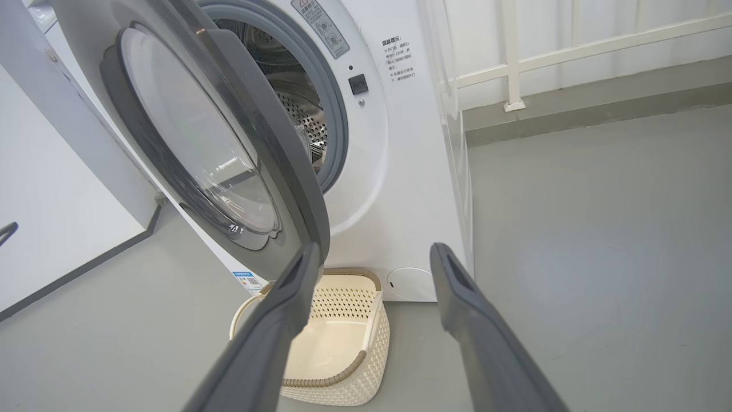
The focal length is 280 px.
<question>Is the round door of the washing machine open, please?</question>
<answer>Yes, it is open.</answer>
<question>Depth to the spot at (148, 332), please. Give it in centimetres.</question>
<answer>Roughly 79.4cm.</answer>
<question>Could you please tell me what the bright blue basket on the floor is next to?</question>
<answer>The basket is cream, beside a washing machine.</answer>
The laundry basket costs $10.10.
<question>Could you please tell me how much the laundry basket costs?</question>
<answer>The laundry basket costs $10.10.</answer>
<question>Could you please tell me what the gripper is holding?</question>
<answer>Nothing.</answer>
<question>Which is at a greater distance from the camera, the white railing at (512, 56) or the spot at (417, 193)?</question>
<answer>The white railing at (512, 56).</answer>
